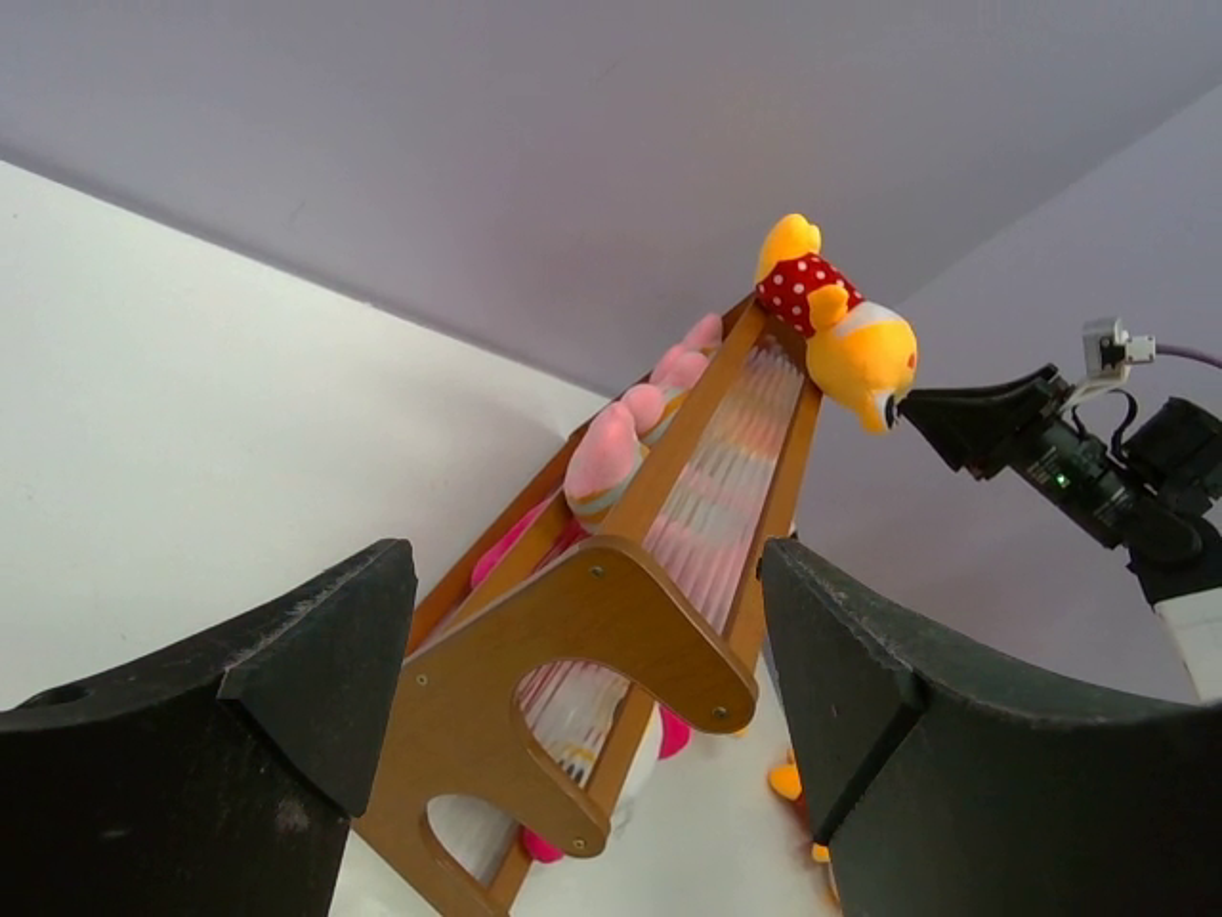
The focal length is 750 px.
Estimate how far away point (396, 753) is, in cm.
42.1
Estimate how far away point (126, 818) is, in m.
0.06
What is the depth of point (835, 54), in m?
0.65
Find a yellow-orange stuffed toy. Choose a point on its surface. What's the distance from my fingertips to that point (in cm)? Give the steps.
Where the fingertips would meet: pixel (587, 551), depth ~ 14.9 cm
Yellow-orange stuffed toy: pixel (863, 358), depth ~ 61.0 cm
Ahead = object depth - fingertip depth = 61.0 - 14.9 = 46.1 cm
Right of the fingertips ~ 20.8 cm
Down from the fingertips ~ -10.7 cm
Straight-line distance = sqrt(ahead**2 + right**2 + down**2) = sqrt(46.1**2 + 20.8**2 + (-10.7)**2) = 51.7 cm
